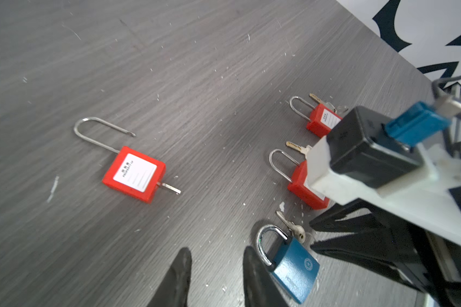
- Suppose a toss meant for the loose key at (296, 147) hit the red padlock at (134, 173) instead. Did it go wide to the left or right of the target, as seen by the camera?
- left
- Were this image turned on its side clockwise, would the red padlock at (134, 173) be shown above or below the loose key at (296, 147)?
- above
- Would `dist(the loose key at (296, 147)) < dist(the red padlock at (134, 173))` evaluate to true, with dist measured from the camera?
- no
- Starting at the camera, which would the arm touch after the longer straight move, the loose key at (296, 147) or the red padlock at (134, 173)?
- the loose key
